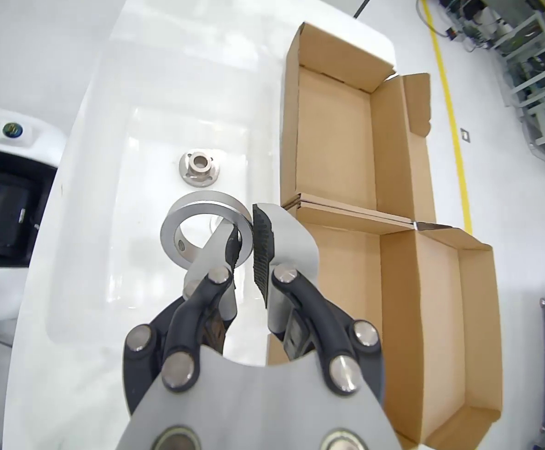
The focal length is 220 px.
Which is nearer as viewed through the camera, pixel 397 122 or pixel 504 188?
pixel 397 122

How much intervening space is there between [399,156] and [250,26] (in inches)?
14.46

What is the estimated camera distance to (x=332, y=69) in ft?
1.401

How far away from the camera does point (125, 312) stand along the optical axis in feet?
0.820

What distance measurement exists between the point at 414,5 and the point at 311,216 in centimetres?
311.0

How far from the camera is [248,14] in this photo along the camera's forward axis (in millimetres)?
394

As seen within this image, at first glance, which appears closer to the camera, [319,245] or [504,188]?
[319,245]

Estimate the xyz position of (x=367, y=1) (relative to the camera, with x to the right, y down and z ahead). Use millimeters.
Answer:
(311, -733, 665)

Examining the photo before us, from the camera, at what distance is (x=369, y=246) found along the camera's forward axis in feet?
1.301

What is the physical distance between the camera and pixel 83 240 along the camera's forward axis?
0.807 ft

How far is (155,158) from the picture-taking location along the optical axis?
29.1cm

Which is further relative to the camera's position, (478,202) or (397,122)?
(478,202)

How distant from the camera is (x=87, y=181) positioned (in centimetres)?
25.6

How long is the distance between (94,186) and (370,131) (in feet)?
1.603

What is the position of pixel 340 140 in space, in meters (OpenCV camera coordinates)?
(0.127, -0.159, 0.414)

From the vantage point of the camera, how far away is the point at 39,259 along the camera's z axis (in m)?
0.227

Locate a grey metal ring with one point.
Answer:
(198, 229)

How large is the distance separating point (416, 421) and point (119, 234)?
1.558ft
